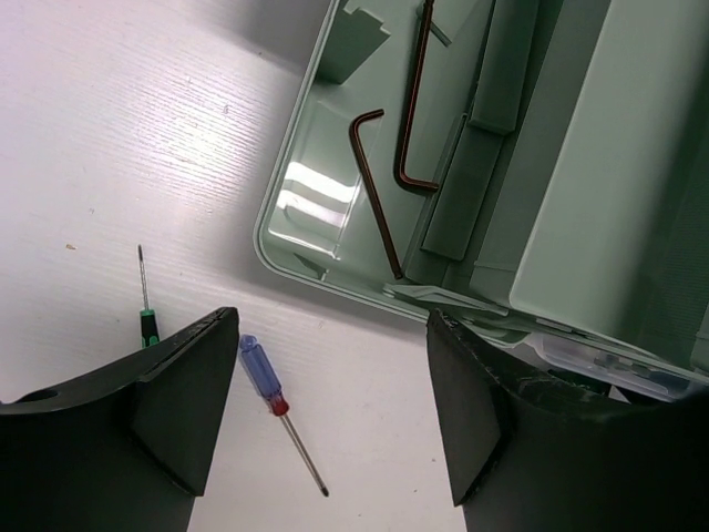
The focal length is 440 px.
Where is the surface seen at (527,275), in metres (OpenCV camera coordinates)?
(0.114, 0.003, 0.271)

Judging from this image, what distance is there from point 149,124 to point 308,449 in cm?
29.9

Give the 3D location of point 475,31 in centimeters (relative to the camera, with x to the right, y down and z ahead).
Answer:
(12.0, -22.1, 39.9)

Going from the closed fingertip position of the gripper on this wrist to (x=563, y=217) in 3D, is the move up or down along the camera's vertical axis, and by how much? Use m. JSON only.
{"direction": "up", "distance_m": 0.052}

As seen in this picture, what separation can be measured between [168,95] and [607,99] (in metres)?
0.313

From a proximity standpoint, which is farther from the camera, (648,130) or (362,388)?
(362,388)

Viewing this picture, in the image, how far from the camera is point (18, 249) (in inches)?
11.87

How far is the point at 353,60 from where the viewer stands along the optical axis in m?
0.311

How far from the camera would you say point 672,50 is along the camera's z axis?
0.311m

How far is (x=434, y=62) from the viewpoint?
1.274 feet

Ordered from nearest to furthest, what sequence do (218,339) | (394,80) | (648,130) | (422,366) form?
(218,339) → (648,130) → (394,80) → (422,366)

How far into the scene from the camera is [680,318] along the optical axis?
11.90 inches

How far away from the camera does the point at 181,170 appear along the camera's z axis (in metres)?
0.332

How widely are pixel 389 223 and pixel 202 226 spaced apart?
15.9cm

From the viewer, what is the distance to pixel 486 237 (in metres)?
0.280

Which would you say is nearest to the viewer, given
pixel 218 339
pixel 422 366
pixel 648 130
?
pixel 218 339

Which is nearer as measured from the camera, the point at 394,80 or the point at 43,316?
the point at 43,316

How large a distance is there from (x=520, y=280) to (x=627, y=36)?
0.625 ft

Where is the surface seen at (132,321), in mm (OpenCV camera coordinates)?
(-163, 39, 330)

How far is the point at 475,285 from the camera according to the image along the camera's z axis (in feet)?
0.898

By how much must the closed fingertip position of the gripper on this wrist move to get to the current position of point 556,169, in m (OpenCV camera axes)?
(0.129, -0.076, 0.104)

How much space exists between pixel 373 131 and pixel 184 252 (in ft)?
0.615

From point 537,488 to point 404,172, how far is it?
344 mm

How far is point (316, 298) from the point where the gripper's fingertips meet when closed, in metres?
0.227

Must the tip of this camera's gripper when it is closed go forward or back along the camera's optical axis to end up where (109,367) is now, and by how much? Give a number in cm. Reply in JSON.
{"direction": "back", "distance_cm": 5.6}

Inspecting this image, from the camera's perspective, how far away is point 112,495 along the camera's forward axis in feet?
0.240

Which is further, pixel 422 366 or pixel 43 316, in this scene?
pixel 422 366
